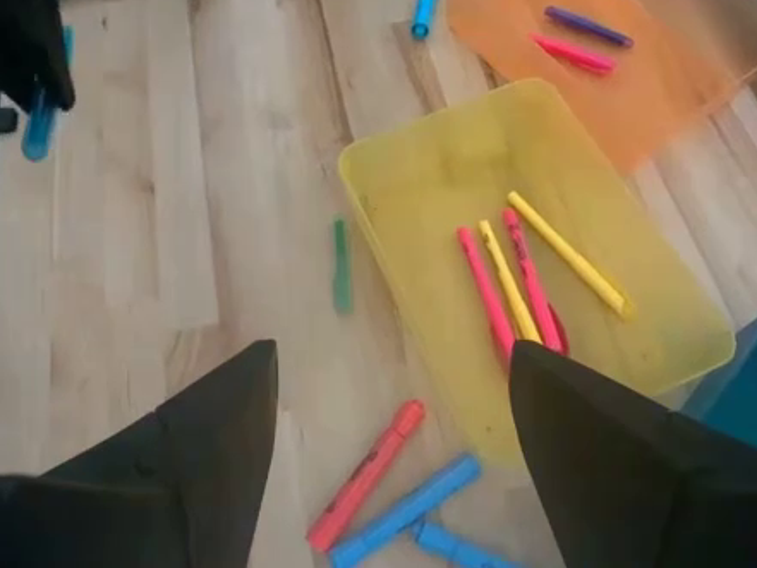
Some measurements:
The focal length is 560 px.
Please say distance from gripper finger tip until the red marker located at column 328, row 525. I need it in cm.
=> Approx. 31 centimetres.
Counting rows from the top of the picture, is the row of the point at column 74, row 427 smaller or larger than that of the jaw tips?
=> Larger.
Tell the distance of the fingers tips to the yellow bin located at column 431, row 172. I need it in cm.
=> Approx. 40 centimetres.
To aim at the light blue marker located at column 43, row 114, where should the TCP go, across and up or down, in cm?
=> 14 centimetres left; 3 centimetres up.
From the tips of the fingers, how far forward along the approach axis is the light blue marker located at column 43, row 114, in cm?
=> Approx. 15 centimetres.
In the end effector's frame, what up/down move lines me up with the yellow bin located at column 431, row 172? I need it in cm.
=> 4 centimetres down.
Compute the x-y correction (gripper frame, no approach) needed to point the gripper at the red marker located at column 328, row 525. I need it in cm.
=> 2 centimetres left; 24 centimetres down.
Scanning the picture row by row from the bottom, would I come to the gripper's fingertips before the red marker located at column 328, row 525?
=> No.
